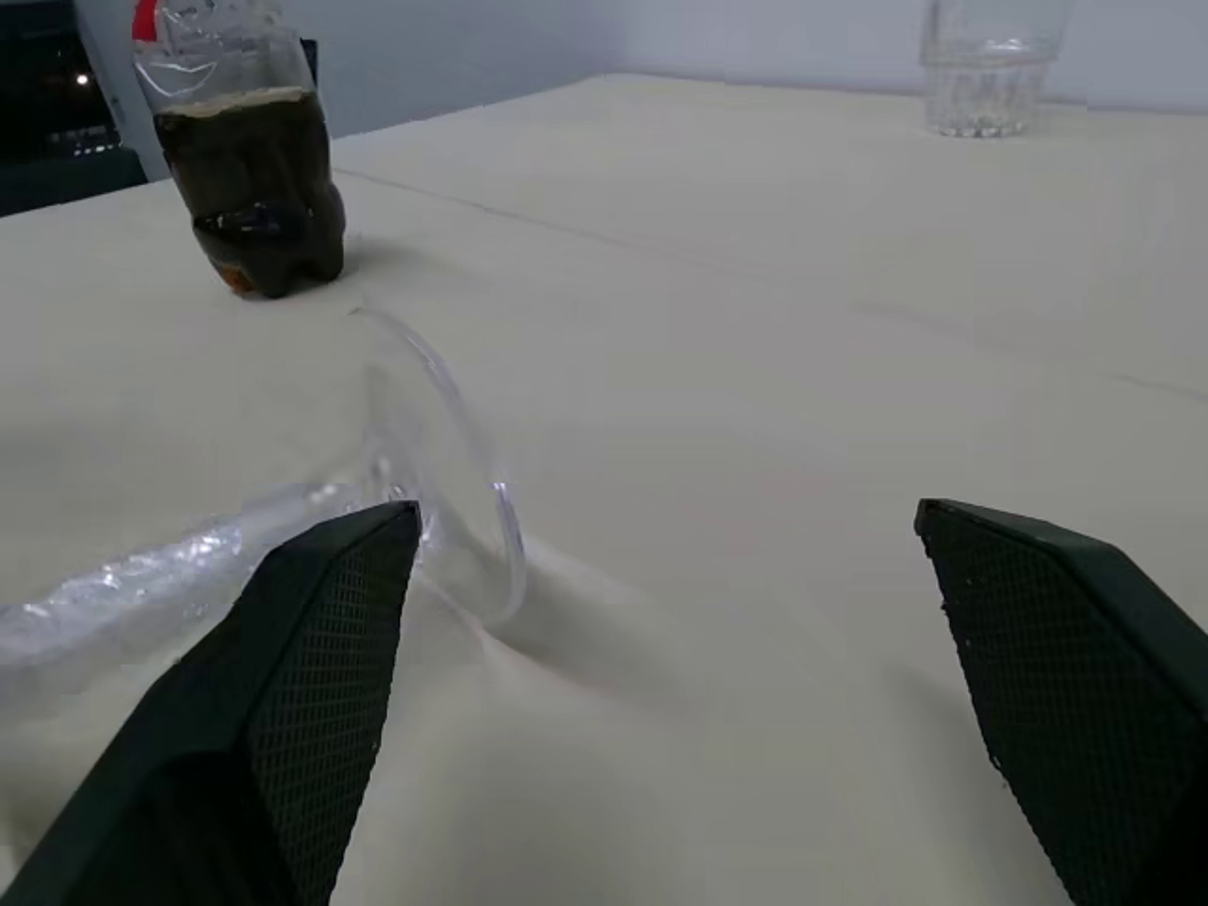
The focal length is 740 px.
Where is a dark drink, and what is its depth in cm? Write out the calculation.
Pixel: (248, 187)
Endpoints: (165, 157), (326, 125)
Size in the image = sqrt((326 - 165)^2 + (157 - 125)^2) = 164 px
Actual size ≈ 6.4 cm
Depth = focal length * actual size / size in the image = 740 * 6.4 / 164 = 28.9 cm
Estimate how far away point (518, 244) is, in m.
0.358
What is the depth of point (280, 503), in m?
0.198
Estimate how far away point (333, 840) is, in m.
0.069
